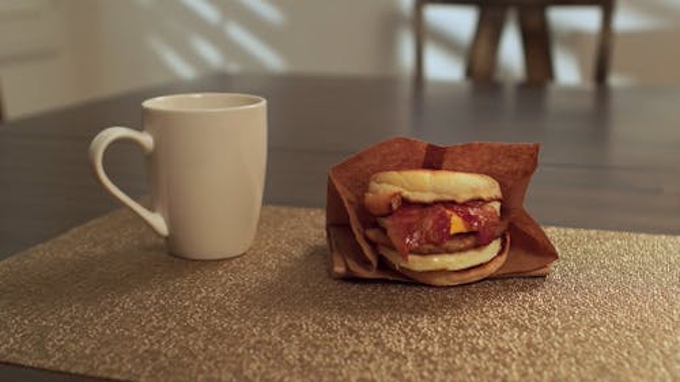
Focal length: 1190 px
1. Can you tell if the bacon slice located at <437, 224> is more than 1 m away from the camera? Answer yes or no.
No
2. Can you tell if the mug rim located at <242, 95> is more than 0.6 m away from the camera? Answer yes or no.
Yes
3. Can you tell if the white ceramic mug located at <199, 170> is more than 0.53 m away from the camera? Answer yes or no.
Yes
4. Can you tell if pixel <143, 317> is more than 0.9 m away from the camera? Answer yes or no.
No
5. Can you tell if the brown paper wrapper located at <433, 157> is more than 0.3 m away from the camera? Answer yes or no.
Yes
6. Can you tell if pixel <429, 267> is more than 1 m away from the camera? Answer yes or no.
No
